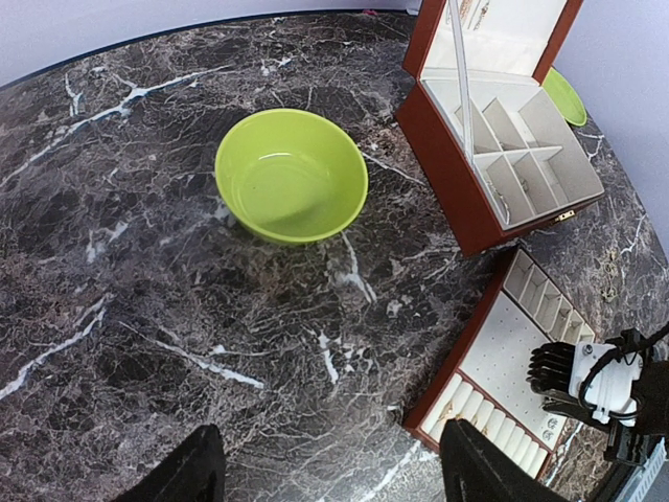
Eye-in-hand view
Input: I need to know if pixel [343, 122] is closer than 20 centimetres to the camera. Reply YES or NO.
Output: NO
Input: Estimate the camera's range to pixel [238, 289]. (in cm) A rough figure will do.
Output: Estimated at 27 centimetres.
Input: Find which of pixel [415, 115] and pixel [225, 270] lies farther from the camera.
Output: Farther: pixel [415, 115]
